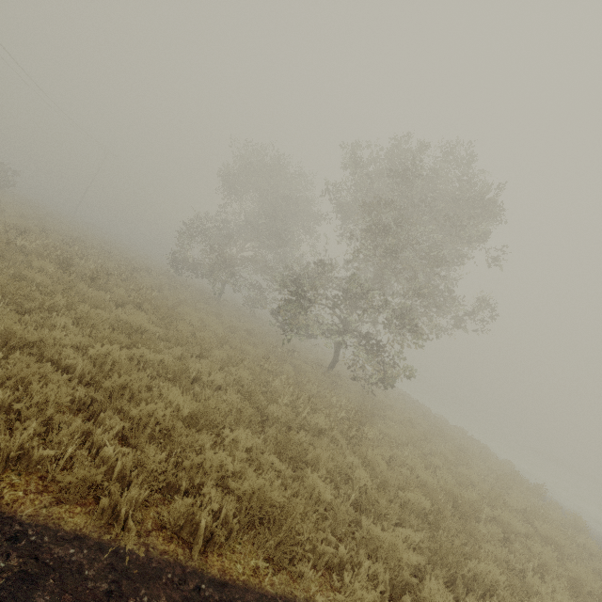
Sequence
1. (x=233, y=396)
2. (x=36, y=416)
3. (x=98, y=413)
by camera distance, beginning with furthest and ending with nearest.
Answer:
(x=233, y=396), (x=98, y=413), (x=36, y=416)

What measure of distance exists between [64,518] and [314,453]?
12.5ft

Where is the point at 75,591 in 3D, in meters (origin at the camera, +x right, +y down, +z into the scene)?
(-1.82, 2.35, 2.44)

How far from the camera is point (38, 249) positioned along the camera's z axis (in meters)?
10.7

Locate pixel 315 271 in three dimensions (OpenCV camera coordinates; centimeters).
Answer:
(95, -193, 1958)

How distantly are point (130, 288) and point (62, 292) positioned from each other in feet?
11.7

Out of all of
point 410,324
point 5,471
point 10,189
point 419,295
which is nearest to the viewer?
point 5,471

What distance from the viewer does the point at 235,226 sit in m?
28.6

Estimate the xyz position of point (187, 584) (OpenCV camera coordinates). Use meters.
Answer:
(-1.09, 2.73, 2.90)

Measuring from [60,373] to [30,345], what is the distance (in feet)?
2.70

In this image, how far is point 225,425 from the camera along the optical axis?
5848 millimetres

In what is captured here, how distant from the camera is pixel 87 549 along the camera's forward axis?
2.76 metres

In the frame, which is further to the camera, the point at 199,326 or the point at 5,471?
the point at 199,326

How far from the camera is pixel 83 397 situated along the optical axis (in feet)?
14.8

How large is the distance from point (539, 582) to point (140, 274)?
19757mm

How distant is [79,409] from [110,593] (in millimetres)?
2772

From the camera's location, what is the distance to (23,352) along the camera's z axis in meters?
4.74

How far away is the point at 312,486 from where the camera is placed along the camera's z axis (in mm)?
4719

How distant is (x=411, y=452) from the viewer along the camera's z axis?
9.48 m

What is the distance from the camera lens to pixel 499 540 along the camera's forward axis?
650cm

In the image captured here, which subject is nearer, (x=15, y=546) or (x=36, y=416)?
(x=15, y=546)

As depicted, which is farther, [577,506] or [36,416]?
[577,506]

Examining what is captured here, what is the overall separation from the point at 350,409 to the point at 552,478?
29.0 m
